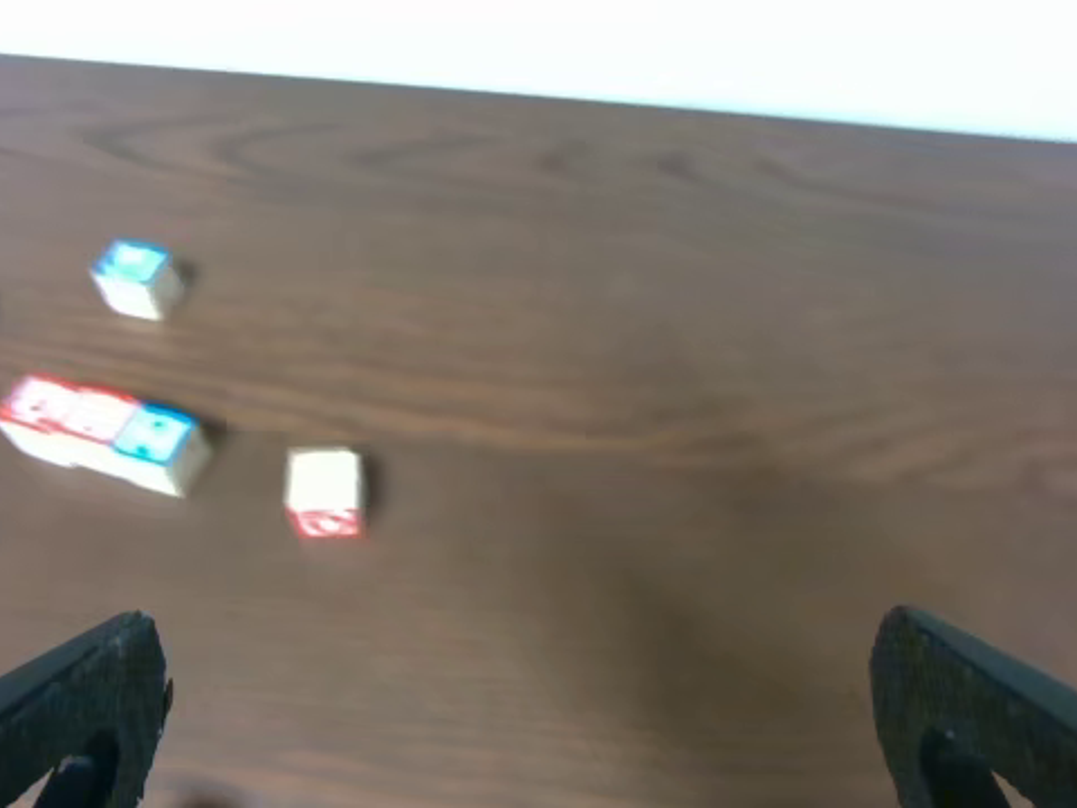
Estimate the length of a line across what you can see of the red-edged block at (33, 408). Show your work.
Physical span ≈ 3.9 cm
Endpoints: (31, 454), (36, 376)
Span in the image = √((36 - 31)² + (454 - 376)²) = 78 px
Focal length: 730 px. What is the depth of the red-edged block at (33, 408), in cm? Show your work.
Depth = focal length × physical span / span in the image = 730 × 3.9 / 78 = 36.5 cm
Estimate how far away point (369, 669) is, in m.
0.320
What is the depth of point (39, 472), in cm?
36.8
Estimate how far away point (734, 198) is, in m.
0.531
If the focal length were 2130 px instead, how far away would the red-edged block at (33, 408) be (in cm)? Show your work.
Depth = focal length × physical span / span in the image = 2130 × 3.9 / 78 = 106.5 cm
